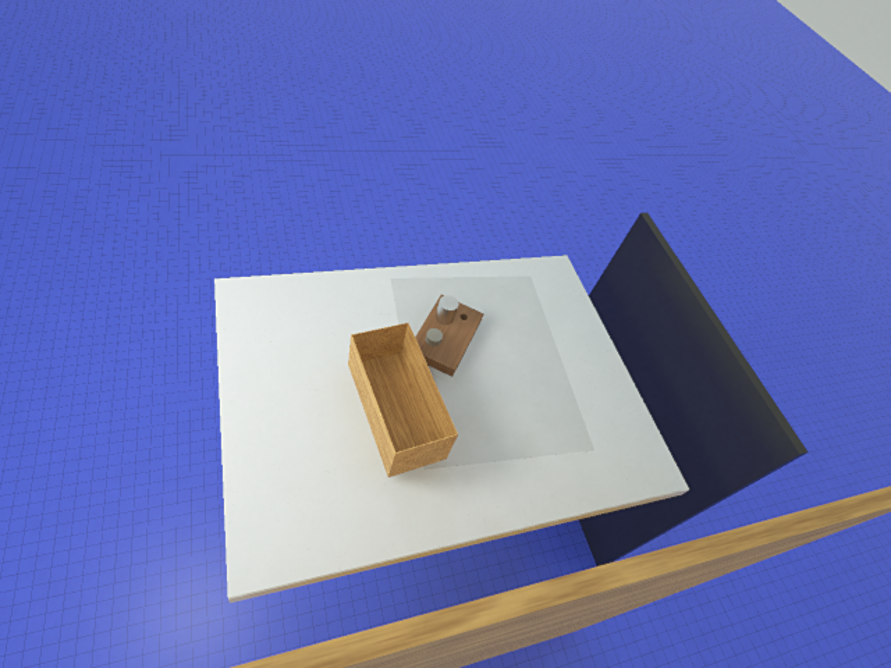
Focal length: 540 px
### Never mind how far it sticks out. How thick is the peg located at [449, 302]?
Around 3.7 cm.

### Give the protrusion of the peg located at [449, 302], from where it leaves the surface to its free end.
Around 4.7 cm.

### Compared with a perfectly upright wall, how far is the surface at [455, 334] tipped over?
Around 90°.

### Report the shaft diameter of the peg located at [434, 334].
Around 3.0 cm.

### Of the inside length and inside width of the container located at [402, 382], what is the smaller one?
Around 10.2 cm.

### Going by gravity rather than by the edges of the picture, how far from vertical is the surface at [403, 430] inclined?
Around 90°.

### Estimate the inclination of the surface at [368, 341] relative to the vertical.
Around 0°.

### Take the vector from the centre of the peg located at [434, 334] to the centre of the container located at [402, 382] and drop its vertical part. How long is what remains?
Around 15.8 cm.

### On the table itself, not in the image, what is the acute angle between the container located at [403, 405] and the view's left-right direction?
Around 67°.

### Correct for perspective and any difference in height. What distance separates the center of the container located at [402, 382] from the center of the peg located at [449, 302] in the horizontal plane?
Around 21.9 cm.

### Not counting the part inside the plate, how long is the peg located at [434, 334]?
Around 1.7 cm.

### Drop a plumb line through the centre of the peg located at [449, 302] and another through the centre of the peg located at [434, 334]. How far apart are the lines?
Around 6.1 cm.

